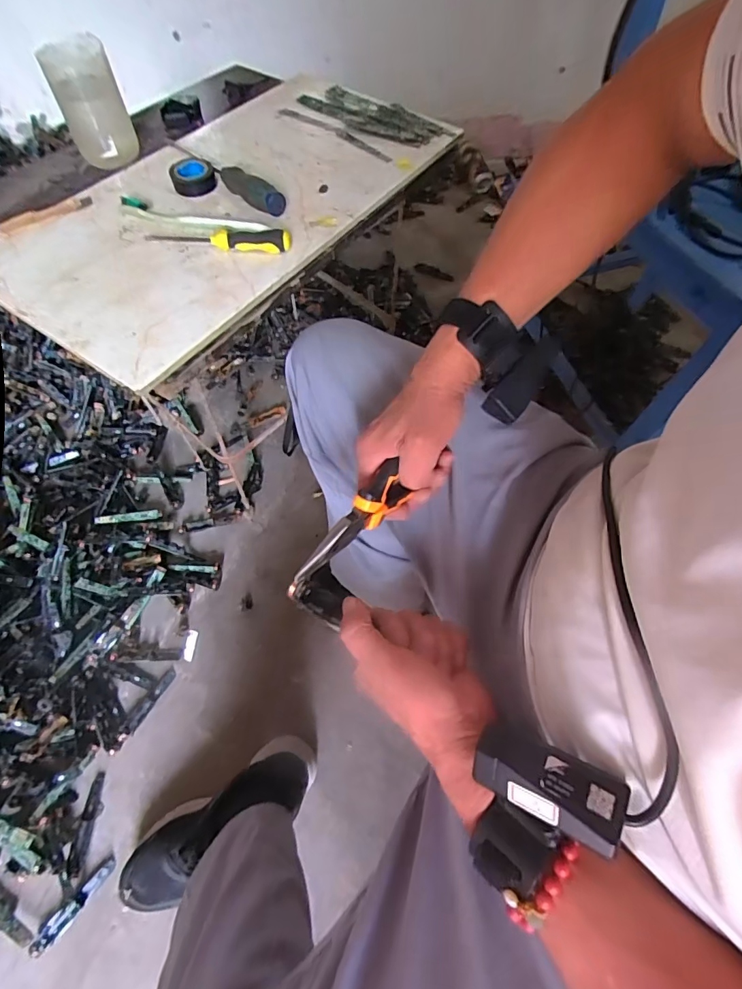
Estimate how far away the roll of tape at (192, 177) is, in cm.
53.7
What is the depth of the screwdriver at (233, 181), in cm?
56.3
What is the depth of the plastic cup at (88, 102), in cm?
57.4
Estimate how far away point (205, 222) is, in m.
0.52
